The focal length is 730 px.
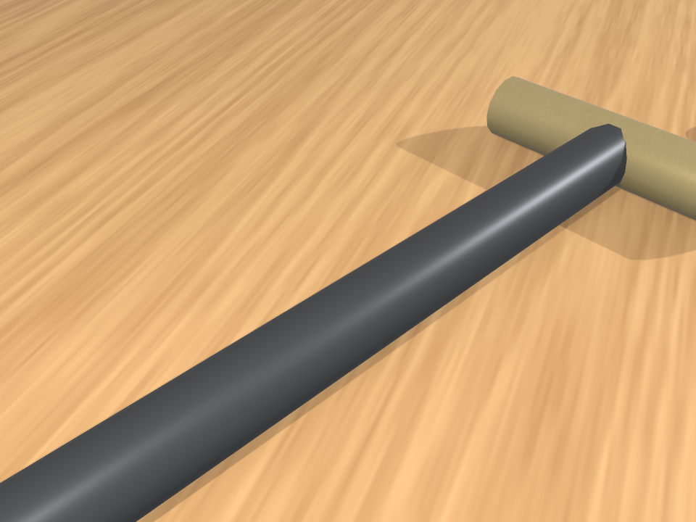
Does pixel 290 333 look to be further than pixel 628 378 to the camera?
No

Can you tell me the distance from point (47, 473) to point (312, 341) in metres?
0.072

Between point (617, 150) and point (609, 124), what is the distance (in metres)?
0.015

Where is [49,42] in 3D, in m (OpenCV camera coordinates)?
(-0.175, -0.128, 0.429)

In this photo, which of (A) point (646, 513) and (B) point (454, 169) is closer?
(A) point (646, 513)

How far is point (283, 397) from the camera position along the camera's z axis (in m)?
0.191

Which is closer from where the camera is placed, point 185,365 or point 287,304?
point 185,365

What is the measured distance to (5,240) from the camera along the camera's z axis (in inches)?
10.80

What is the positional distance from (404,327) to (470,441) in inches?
1.52

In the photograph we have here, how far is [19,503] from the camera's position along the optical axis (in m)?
0.156

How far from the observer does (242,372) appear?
18.7 centimetres

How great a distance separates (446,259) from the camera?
8.91 inches

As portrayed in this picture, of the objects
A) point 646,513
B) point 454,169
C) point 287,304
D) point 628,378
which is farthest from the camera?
point 454,169

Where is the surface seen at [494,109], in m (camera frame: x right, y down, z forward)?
(0.064, -0.066, 0.320)

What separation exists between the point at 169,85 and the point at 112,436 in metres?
0.252

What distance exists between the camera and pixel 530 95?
1.021 ft

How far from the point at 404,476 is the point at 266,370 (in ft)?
0.149

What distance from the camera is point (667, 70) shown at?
39.1 cm

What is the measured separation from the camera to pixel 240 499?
0.609 feet

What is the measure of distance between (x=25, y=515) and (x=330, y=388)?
8.9 centimetres

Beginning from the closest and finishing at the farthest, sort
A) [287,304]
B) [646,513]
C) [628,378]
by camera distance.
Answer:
[646,513], [628,378], [287,304]

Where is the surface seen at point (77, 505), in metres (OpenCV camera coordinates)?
(-0.059, 0.053, 0.160)

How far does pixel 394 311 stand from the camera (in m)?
0.213
